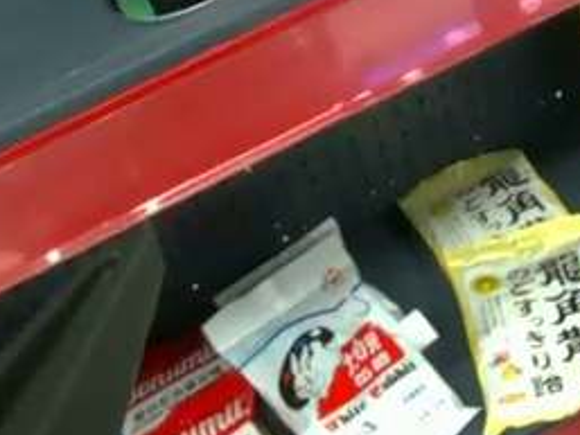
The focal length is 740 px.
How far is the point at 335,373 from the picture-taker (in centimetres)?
59.4

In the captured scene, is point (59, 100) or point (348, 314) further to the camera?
point (348, 314)

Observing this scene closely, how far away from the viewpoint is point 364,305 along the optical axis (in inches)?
24.42

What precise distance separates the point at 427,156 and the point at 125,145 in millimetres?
502

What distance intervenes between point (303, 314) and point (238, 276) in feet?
0.387

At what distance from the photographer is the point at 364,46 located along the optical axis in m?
0.267

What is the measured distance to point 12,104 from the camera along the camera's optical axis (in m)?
0.265

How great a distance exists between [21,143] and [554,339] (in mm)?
442

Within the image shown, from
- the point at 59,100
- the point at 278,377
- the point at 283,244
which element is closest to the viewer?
the point at 59,100

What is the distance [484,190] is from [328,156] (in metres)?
0.152

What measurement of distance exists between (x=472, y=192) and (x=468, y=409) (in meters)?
0.227

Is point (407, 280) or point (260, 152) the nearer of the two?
point (260, 152)

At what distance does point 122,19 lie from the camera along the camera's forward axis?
28.4cm

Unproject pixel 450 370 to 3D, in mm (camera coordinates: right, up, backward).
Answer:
(133, -128, -597)

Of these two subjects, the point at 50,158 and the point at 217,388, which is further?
the point at 217,388

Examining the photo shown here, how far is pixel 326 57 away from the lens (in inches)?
10.46

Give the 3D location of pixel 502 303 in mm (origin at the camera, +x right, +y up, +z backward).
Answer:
(179, -73, -605)

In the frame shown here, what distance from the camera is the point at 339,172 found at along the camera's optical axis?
70.4 cm

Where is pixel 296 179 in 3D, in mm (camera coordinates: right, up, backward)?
(8, 33, -691)

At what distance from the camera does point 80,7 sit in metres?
0.302

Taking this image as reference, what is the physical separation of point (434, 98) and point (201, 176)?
1.514 ft

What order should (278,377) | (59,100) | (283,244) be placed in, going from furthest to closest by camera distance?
(283,244)
(278,377)
(59,100)

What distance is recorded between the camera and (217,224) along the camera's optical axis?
692mm
